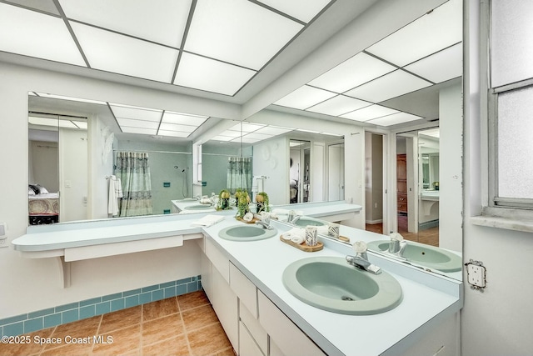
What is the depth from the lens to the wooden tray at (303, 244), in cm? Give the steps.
Opposite edges: (279, 239), (323, 247)
True size across the line of sight ~ 29.8 cm
Size in the image = sqrt((323 - 279)**2 + (247 - 239)**2) = 45 px
Focal length ~ 210 px
Depth = focal length * true size / size in the image = 210 * 29.8 / 45 = 139.1 cm
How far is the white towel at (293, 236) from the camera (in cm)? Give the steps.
Opposite edges: (281, 234), (305, 236)
True size across the line of sight ~ 17.2 cm
Size in the image = sqrt((305 - 281)**2 + (236 - 234)**2) = 24 px
Depth = focal length * true size / size in the image = 210 * 17.2 / 24 = 150.5 cm
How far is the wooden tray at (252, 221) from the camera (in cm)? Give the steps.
Opposite edges: (235, 220), (259, 220)
True size across the line of sight ~ 25.3 cm
Size in the image = 259 - 235 = 24 px
Depth = focal length * true size / size in the image = 210 * 25.3 / 24 = 221.4 cm
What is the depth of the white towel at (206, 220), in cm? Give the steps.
Opposite edges: (192, 224), (224, 217)
True size across the line of sight ~ 34.1 cm
Size in the image = sqrt((224 - 192)**2 + (224 - 217)**2) = 33 px
Depth = focal length * true size / size in the image = 210 * 34.1 / 33 = 217.0 cm
